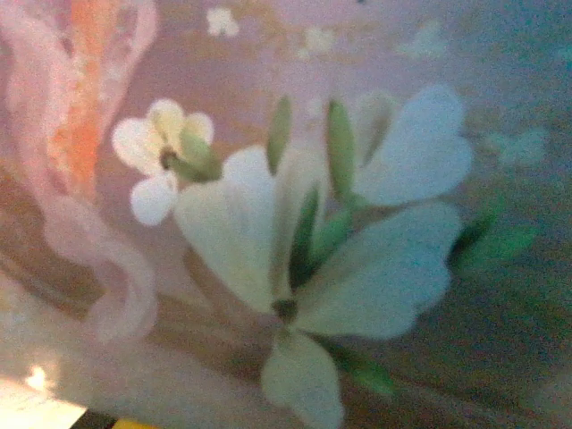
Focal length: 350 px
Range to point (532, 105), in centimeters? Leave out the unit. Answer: 8
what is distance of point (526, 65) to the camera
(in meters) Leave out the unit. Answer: 0.08
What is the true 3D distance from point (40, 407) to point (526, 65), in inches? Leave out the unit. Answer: 10
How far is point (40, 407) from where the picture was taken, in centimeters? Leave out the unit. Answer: 18
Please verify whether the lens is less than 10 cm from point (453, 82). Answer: yep
